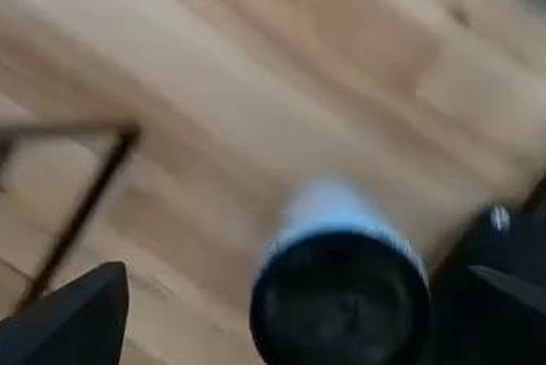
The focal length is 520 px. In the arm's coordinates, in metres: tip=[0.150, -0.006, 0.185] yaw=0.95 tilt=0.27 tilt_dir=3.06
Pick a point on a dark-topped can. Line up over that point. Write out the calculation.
Dark-topped can: at (341, 306)
Where the gripper would land: (324, 181)
Offset right in the image ≈ 0.008 m
Offset up in the image ≈ -0.023 m
Image right, in the arm's axes = (cos(yaw), sin(yaw)) = (cos(0.95), sin(0.95)) = (0.582, 0.813)
Image up, in the arm's axes = (-sin(yaw), cos(yaw)) = (-0.813, 0.582)
Move = offset right · image right + offset up · image up = 0.008 · (0.582, 0.813) + (-0.023) · (-0.813, 0.582) = (0.023, -0.007) m
Goal = tip + move = (0.150, -0.006) + (0.023, -0.007) = (0.173, -0.013) m
Length of the move = √(0.023² + (-0.007)²) = 0.024 m
Lined up already (within 0.02 m)? 0.024 ≥ 0.02, so no
